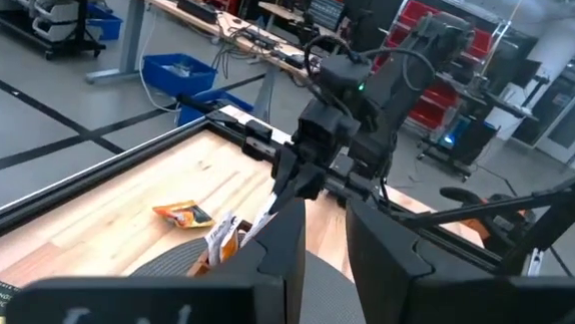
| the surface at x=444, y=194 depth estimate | 247 centimetres |
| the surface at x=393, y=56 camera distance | 53 centimetres |
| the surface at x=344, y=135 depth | 39 centimetres |
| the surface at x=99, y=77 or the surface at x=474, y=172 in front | The surface at x=99, y=77 |
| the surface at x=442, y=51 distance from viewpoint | 55 centimetres |
